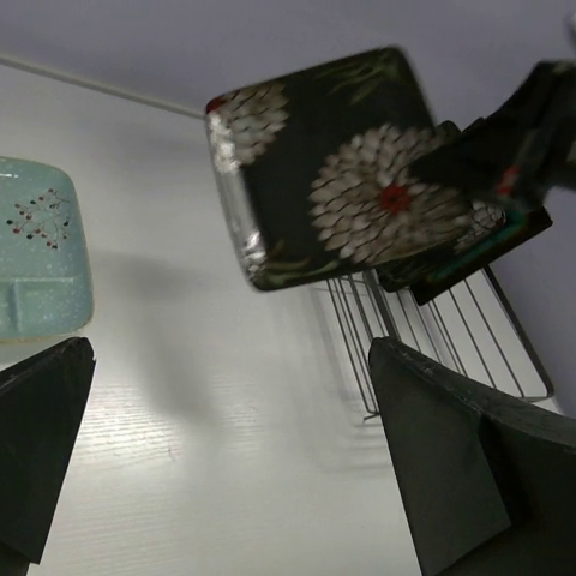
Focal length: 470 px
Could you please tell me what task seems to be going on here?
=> Moving plates to or from a rack
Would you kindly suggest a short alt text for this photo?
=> Robot grippers handling patterned plates near a wire rack
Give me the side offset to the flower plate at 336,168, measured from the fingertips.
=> Roughly 0.08 m to the right for the flower plate at 336,168.
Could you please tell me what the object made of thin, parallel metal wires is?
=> It appears to be a wire dish rack.
